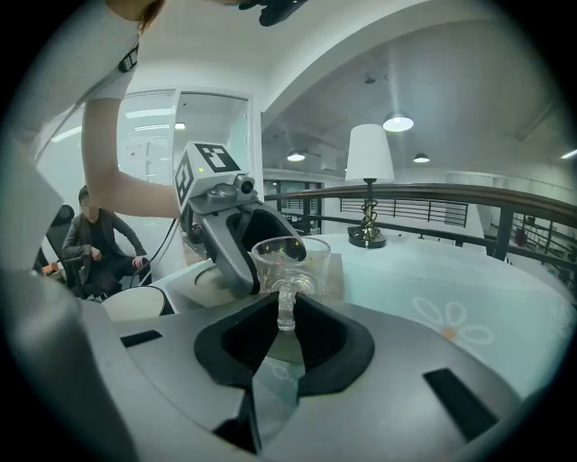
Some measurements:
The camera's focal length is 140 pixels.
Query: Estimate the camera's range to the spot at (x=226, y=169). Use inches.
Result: Maybe 5.9 inches.
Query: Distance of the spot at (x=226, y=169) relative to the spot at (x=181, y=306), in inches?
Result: 6.8 inches
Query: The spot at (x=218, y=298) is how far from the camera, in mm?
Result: Somewhere near 138 millimetres.
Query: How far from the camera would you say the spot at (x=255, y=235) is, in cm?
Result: Somewhere near 19.1 centimetres.
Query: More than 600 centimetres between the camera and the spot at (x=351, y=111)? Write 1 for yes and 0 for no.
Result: 0
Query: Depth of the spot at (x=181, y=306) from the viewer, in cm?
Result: About 12.2 centimetres from the camera.
